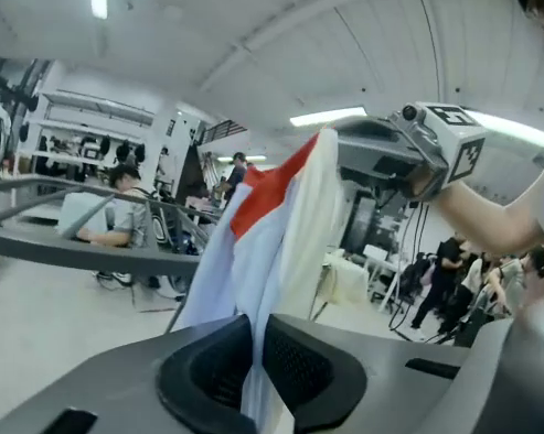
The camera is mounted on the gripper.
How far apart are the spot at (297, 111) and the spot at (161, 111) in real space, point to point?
roughly 244.5 centimetres
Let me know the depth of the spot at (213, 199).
It's 260.8 centimetres away.
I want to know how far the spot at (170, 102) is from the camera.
The camera is 238.5 centimetres from the spot at (170, 102).
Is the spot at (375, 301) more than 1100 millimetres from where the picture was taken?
Yes.
